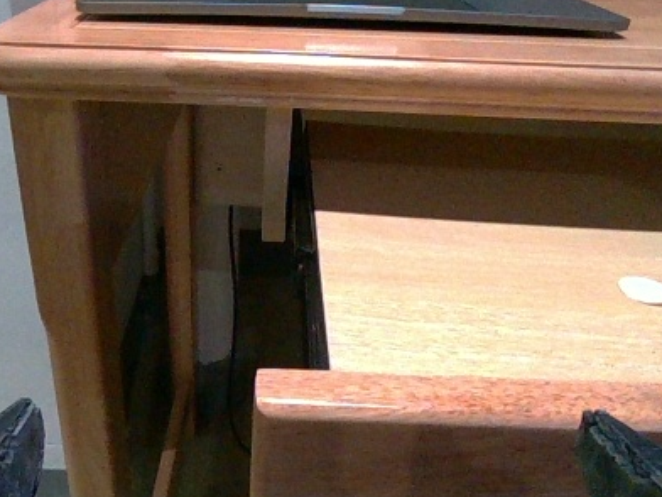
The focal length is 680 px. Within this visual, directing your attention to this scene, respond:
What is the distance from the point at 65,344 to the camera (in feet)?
1.315

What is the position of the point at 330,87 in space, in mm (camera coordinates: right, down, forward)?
(-1, -74, 316)

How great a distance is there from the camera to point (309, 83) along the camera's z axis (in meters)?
0.314

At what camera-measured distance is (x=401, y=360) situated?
0.246m

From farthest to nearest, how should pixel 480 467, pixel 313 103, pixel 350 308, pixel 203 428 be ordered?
1. pixel 203 428
2. pixel 313 103
3. pixel 350 308
4. pixel 480 467

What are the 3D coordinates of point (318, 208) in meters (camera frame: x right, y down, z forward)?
(-0.007, -0.020, 0.352)

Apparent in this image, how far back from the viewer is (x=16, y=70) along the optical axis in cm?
30.2

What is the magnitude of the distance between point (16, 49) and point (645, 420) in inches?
11.54

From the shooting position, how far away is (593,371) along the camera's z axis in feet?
0.831

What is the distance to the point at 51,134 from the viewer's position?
0.333 m

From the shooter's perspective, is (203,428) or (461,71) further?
(203,428)

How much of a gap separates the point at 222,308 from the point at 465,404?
3.001 ft

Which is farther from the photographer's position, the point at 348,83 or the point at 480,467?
the point at 348,83

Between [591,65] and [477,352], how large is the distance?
15.6 cm

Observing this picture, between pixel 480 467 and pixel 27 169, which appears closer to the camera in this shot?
pixel 480 467

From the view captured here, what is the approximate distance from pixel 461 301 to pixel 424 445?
97mm

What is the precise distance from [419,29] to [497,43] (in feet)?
0.141

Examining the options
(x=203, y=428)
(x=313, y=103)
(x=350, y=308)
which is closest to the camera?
(x=350, y=308)

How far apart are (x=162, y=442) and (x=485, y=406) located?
0.969m

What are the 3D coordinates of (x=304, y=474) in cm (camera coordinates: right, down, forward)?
(-0.8, 6.9, 20.5)

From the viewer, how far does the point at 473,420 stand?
0.655 feet

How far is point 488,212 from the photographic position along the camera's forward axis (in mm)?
371

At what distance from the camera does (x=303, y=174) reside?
383 millimetres
